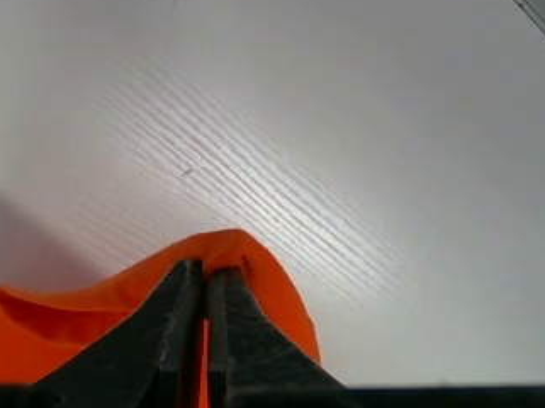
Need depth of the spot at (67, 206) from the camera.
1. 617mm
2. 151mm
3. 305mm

3.

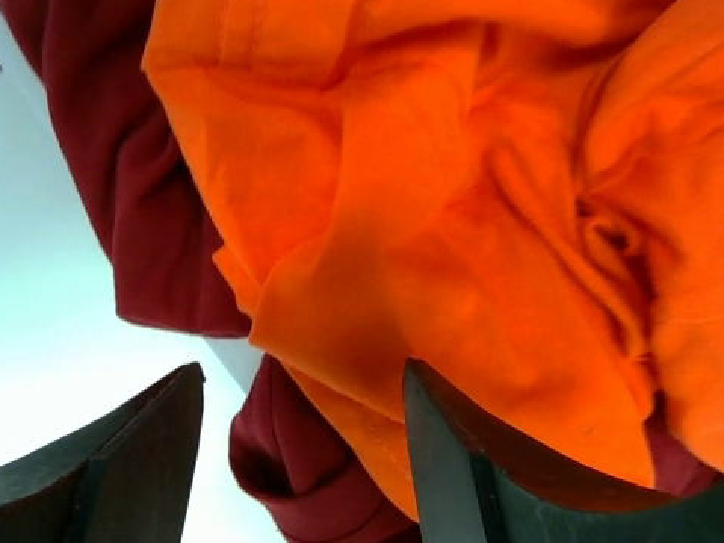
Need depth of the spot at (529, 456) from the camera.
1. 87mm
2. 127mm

1.

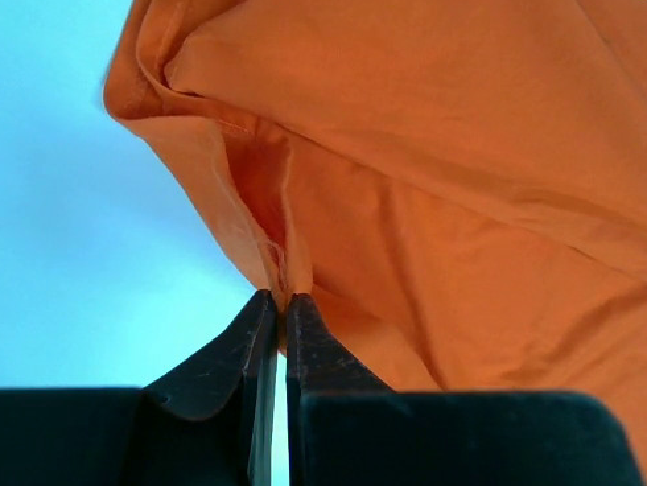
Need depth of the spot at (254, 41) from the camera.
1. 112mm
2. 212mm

2.

